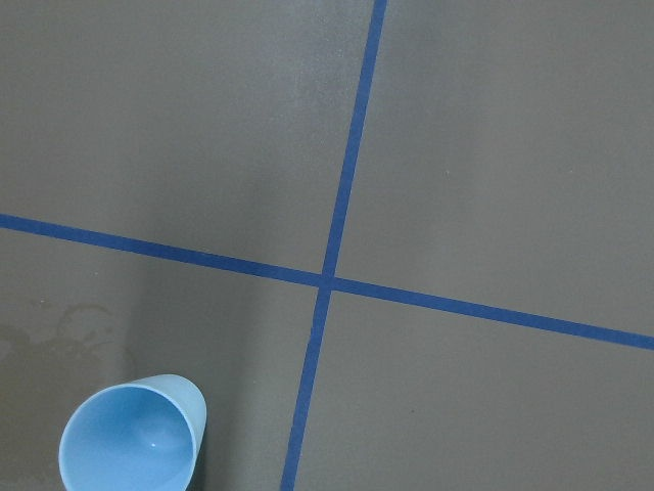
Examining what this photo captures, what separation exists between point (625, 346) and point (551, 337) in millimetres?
61

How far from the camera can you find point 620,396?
36.7 centimetres

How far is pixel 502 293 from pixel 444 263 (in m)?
0.05

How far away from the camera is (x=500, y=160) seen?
37.2cm

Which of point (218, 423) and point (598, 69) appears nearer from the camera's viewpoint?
point (218, 423)

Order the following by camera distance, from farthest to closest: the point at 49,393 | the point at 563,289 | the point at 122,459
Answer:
the point at 563,289
the point at 49,393
the point at 122,459

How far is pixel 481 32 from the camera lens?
378 millimetres

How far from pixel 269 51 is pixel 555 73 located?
0.23 metres

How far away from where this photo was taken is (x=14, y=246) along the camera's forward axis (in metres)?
0.35

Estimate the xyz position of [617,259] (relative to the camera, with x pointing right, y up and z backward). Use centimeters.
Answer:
(23.0, -1.2, -37.3)

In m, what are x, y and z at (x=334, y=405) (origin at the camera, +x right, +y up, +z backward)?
(0.006, -0.121, -0.354)

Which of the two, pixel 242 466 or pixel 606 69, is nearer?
pixel 242 466

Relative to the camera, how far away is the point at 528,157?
374mm

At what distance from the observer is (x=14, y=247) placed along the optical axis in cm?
34.7

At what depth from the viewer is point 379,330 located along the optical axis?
0.36 m

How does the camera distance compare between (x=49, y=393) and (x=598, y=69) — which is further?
(x=598, y=69)

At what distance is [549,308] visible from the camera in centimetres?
36.8

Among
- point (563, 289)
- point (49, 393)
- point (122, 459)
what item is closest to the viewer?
point (122, 459)

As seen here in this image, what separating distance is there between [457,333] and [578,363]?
9.9 cm

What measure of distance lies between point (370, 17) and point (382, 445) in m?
0.33

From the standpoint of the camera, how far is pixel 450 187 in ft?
1.21

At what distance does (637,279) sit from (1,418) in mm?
493

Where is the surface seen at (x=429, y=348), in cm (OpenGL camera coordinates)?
(7.8, -8.0, -36.0)
